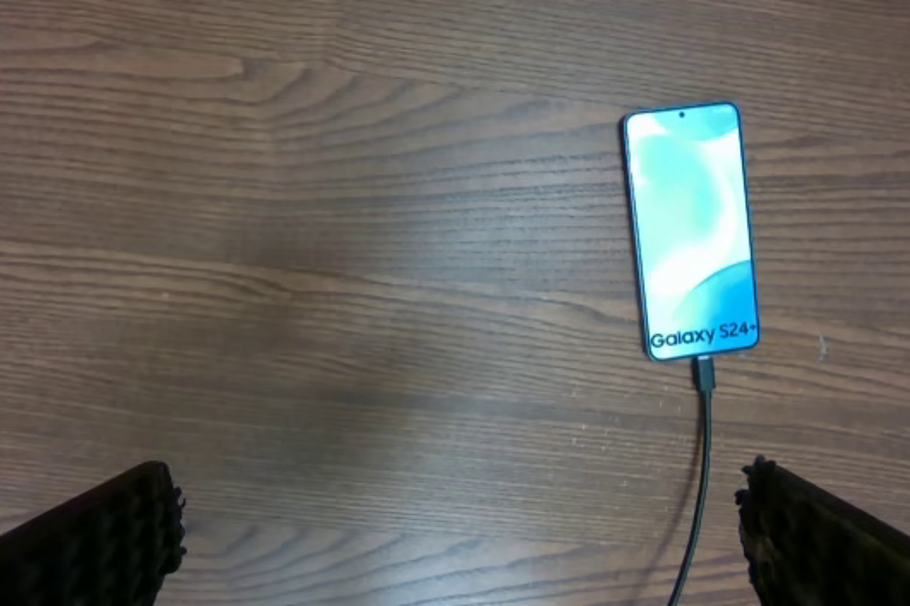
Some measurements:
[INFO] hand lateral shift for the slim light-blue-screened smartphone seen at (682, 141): right 15 centimeters
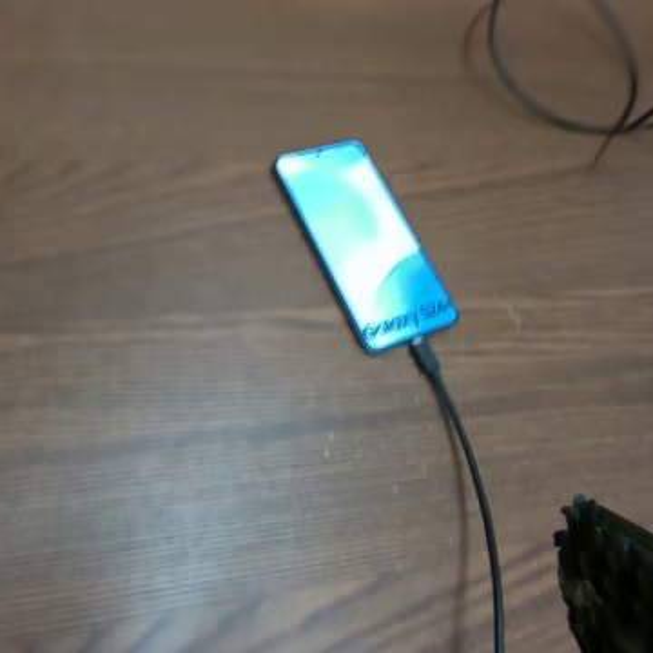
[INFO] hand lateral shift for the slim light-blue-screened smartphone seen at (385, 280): right 9 centimeters
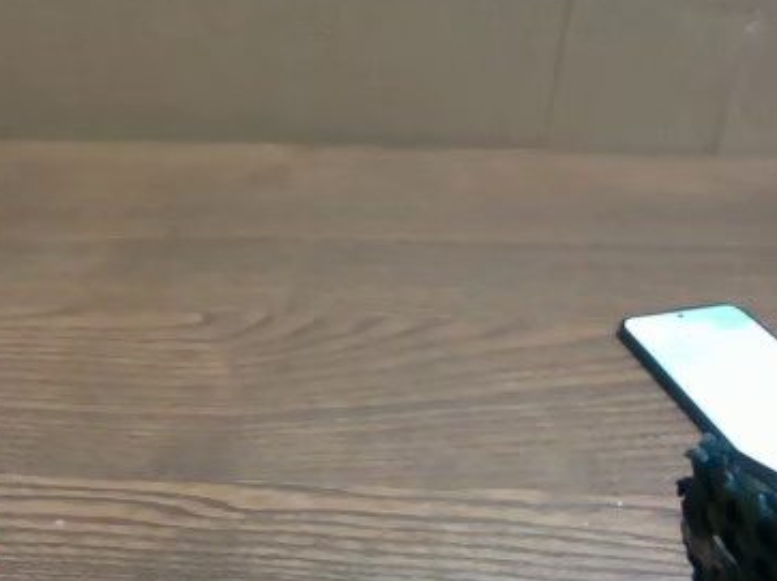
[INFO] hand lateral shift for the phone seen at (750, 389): right 21 centimeters
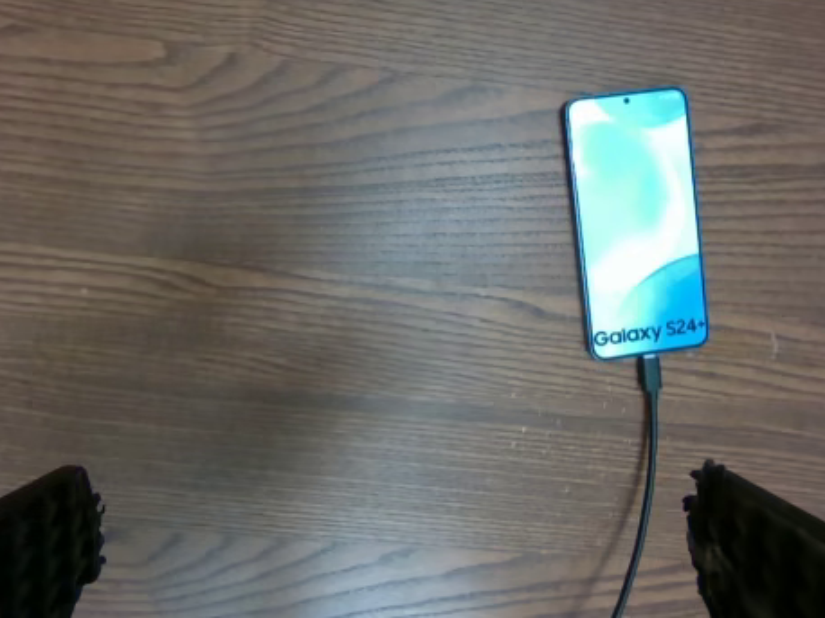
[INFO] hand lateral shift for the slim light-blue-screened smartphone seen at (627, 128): right 15 centimeters
